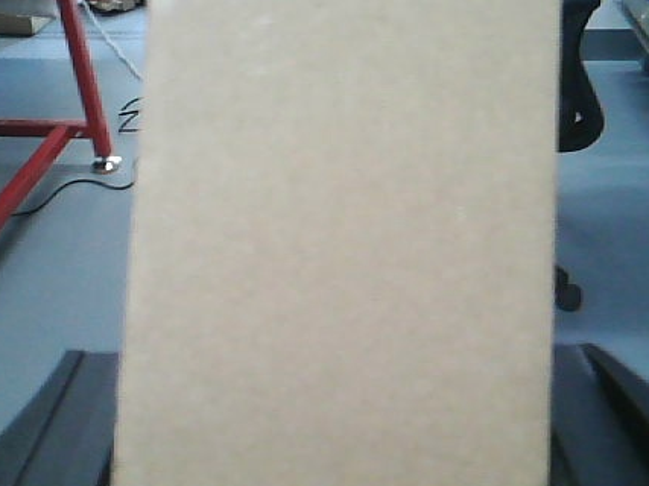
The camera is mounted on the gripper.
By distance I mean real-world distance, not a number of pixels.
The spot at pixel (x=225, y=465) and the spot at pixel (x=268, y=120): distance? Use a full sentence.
distance from the spot at pixel (x=225, y=465) to the spot at pixel (x=268, y=120) is roughly 37 millimeters
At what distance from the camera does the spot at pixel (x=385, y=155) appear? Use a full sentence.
From the viewpoint of this photo, the spot at pixel (x=385, y=155) is 84 millimeters away.
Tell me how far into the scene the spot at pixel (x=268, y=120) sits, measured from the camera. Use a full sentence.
Looking through the camera, the spot at pixel (x=268, y=120) is about 84 millimeters away.
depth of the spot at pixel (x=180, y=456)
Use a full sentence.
The camera is separated from the spot at pixel (x=180, y=456) by 77 millimeters.
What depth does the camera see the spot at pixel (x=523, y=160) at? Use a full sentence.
Looking through the camera, the spot at pixel (x=523, y=160) is about 79 millimeters away.
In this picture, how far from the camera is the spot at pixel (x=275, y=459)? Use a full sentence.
The spot at pixel (x=275, y=459) lies at roughly 77 millimeters from the camera.
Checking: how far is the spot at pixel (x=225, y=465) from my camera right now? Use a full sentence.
The depth of the spot at pixel (x=225, y=465) is 77 millimeters.
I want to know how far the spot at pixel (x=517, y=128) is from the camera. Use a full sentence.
The spot at pixel (x=517, y=128) has a depth from the camera of 78 millimeters.
